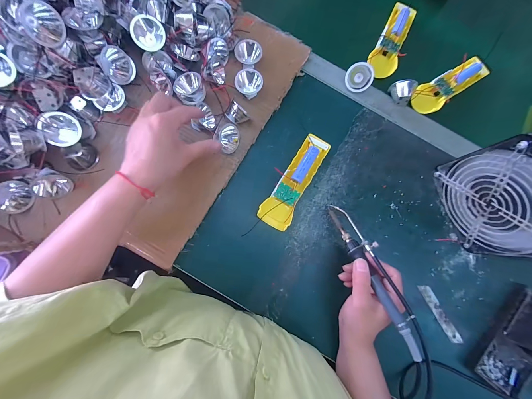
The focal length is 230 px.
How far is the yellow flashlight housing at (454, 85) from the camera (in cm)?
40.4
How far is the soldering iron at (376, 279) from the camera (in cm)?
29.9
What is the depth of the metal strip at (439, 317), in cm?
35.8
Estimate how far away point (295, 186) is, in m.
0.343
